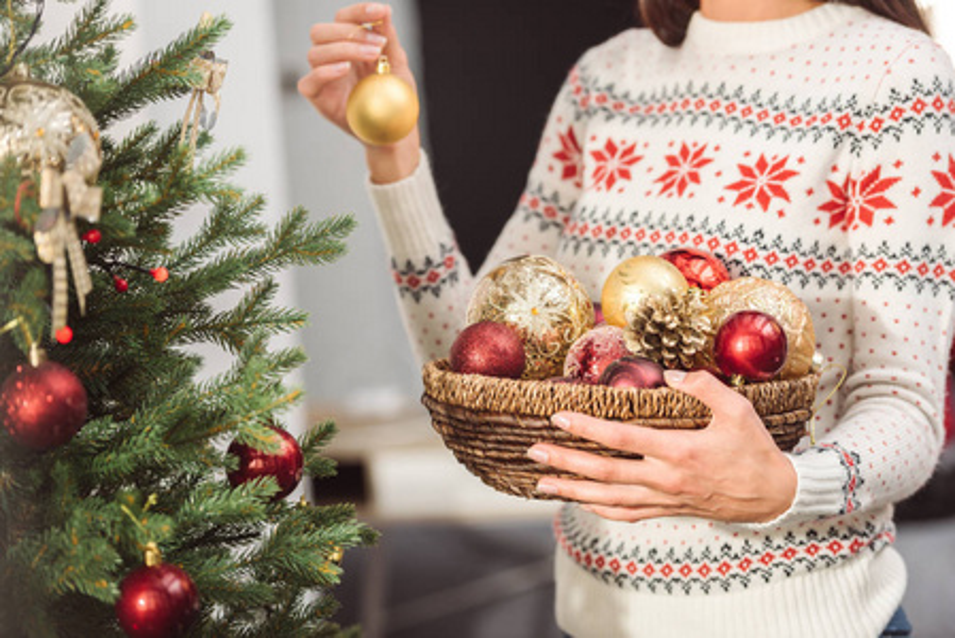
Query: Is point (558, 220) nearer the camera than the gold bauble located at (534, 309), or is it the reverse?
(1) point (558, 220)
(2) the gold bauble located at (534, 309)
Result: 2
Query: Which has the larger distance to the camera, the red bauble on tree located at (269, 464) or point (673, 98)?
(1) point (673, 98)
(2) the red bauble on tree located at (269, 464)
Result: 1
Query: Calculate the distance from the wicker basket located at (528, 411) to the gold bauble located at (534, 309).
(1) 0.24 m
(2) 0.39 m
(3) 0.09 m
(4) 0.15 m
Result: 4
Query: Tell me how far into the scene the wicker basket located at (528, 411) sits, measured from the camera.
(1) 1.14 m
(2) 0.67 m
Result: 1
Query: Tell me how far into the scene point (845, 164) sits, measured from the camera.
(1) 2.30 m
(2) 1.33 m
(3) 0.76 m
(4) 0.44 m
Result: 2
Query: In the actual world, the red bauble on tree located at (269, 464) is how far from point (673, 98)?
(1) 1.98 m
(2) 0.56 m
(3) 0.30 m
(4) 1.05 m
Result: 2
